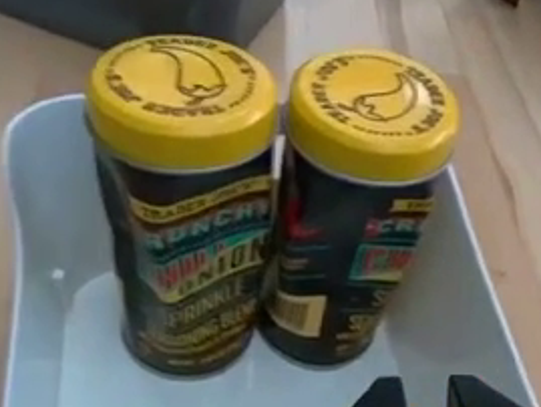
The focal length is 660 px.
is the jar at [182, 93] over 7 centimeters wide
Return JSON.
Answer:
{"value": false}
